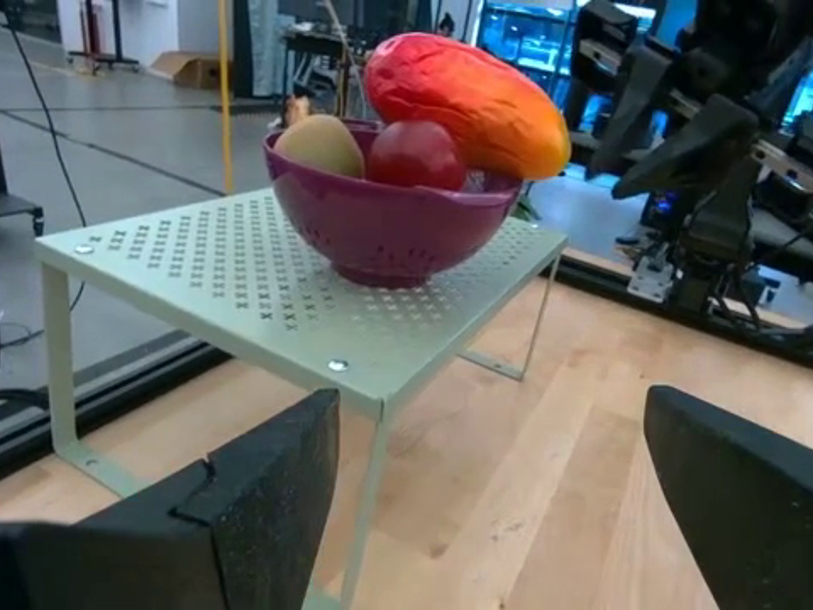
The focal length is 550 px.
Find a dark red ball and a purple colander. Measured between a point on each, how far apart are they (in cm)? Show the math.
Dark red ball: at (414, 153), depth ≈ 25.7 cm
Purple colander: at (400, 229), depth ≈ 26.3 cm
Offset across the image ≈ 3.6 cm
Depth offset = 26.3 - 25.7 = 0.6 cm
Straight-line distance = √(offset across the image² + depth offset²) = √(3.6² + 0.6²) = 3.6 cm
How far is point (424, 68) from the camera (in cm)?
27.0
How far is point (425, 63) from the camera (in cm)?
27.1
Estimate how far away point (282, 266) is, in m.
0.325
